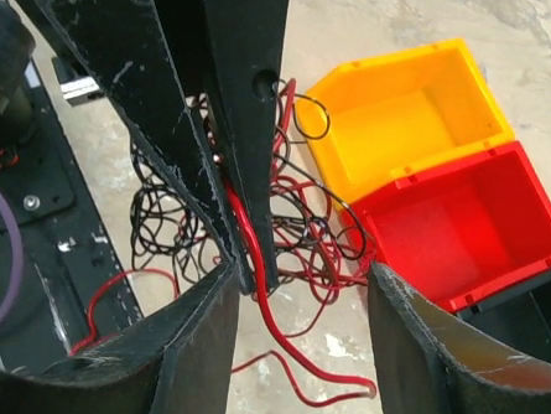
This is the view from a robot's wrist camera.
1. Suppose the picture is rotated 360 degrees. Which side of the gripper would the lilac hose @ x=17, y=255 then be on, right or left?
left
2. Suppose the lilac hose @ x=17, y=255 was the goal and the gripper had been traveling to the right as the camera sees it. Has it stopped short or overshot?
overshot
